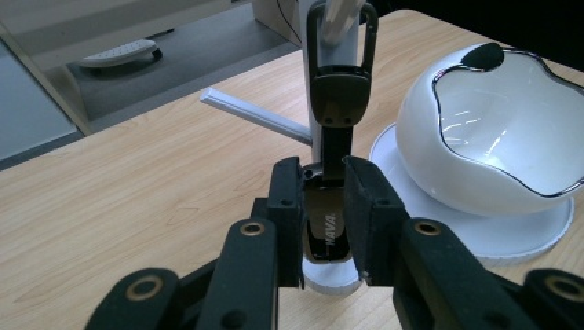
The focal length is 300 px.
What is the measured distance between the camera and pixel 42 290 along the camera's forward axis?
0.807ft

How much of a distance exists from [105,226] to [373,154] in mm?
269

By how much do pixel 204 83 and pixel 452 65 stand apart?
4.942ft

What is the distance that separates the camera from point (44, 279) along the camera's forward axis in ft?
0.827

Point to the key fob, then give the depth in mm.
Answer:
(329, 206), 139 mm

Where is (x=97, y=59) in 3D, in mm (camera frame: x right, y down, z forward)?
(-1061, -575, 1613)

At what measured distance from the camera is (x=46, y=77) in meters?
1.130

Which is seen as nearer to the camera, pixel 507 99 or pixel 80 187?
pixel 507 99

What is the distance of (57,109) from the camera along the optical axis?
3.918 feet

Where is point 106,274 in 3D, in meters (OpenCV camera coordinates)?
(-0.156, 0.092, 0.250)

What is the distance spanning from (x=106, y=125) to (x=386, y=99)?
1430mm

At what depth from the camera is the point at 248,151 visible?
0.332m

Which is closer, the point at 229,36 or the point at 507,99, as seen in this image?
the point at 507,99

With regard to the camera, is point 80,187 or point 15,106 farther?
point 15,106

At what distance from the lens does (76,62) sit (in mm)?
1666

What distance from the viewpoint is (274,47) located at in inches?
68.58

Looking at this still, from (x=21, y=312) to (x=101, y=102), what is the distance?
1.568 m

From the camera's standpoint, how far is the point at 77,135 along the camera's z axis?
1298mm
